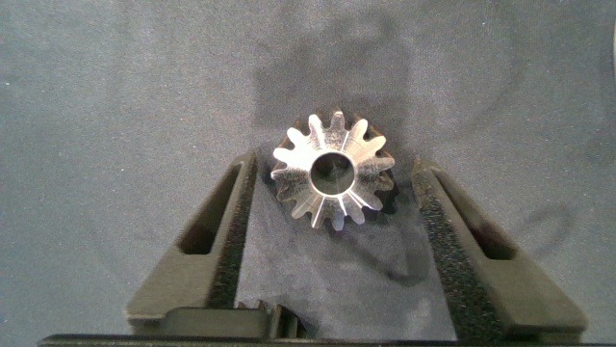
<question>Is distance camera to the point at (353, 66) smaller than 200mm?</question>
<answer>yes</answer>
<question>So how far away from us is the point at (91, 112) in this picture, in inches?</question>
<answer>The point at (91, 112) lies at roughly 5.3in from the camera.</answer>
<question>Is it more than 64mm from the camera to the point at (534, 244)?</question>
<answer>yes</answer>
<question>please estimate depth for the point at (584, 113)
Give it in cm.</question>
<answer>The camera is separated from the point at (584, 113) by 12.4cm.</answer>
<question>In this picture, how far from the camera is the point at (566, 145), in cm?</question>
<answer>The camera is separated from the point at (566, 145) by 12.8cm.</answer>
